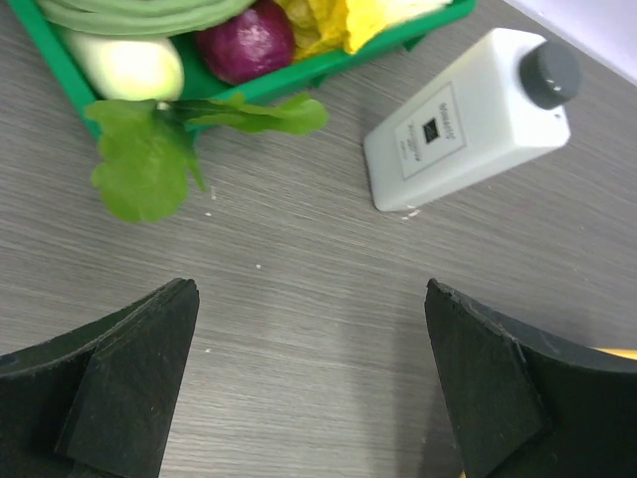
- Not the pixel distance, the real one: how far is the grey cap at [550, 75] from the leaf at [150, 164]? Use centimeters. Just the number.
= 21.8
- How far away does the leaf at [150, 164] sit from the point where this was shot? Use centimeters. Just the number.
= 20.4
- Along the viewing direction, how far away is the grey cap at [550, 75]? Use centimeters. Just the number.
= 20.7
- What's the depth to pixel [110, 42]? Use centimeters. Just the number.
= 22.4
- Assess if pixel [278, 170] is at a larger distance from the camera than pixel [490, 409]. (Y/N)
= Y
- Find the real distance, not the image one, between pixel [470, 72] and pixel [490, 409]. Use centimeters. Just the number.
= 21.3
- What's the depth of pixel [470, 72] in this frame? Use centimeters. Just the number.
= 24.1
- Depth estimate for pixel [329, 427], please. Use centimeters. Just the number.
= 30.6
